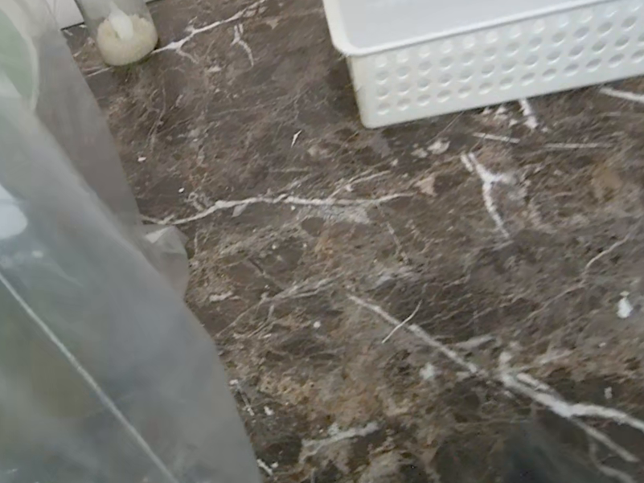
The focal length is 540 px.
### Report the depth value at the point at (321, 388). (in m) Roughly is fine. Leave out the unit.
0.33

### Report the depth value at the point at (199, 114). (in m) Roughly is fine. Leave out the unit.
0.47

### Report the depth value at the point at (427, 64). (in m) Roughly is fine. Leave out the unit.
0.39

### Report the depth value at the point at (615, 94). (in m) Roughly is fine. Leave out the unit.
0.42

### Report the depth value at the point at (171, 163). (in m) Roughly is fine. Leave out the unit.
0.44

### Report the depth value at the point at (530, 206). (in m) Roughly is fine. Leave out the unit.
0.38

